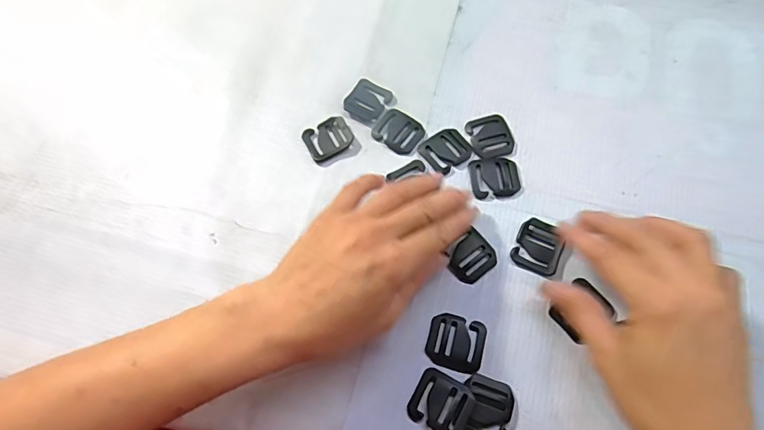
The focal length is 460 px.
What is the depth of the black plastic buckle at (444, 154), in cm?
33.9
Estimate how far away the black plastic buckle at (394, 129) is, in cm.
34.7
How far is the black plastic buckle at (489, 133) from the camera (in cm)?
34.3
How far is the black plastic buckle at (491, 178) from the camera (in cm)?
33.0
